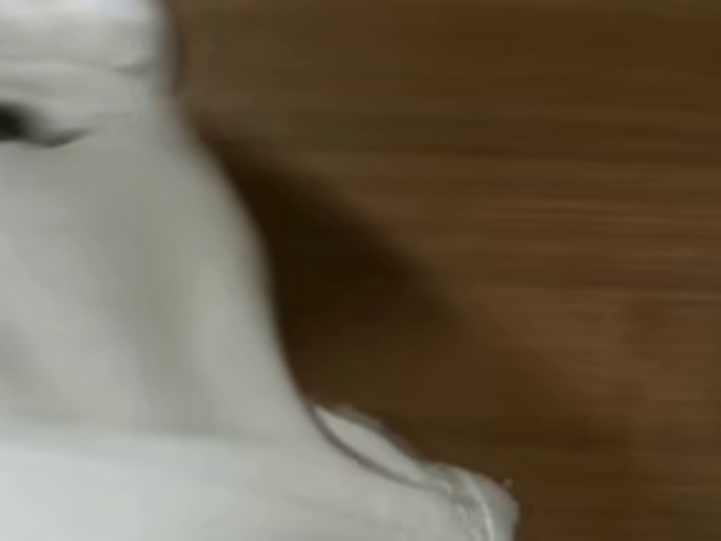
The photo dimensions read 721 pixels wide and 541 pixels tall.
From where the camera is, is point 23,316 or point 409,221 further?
point 409,221

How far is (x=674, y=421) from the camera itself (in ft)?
0.961

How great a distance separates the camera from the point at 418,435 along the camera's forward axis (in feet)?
0.966

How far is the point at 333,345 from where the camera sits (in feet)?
0.982

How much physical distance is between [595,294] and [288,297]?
10.1cm

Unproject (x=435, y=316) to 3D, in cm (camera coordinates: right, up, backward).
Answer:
(2.5, -1.5, -29.9)

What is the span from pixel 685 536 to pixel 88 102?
0.237 m

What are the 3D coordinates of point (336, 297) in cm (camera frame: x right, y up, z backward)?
(-0.6, -0.9, -30.1)

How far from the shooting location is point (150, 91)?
1.017 ft

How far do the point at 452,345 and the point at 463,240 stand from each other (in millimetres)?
35

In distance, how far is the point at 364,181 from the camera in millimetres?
306

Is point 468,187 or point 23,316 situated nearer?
point 23,316

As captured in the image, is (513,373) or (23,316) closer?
(23,316)

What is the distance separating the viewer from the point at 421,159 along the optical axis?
306 millimetres

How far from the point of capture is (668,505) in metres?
0.289

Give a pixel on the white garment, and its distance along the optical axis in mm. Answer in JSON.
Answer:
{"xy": [15, 401], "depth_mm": 252}

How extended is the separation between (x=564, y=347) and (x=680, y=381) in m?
0.041

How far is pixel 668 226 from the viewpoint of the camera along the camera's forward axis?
0.990 feet
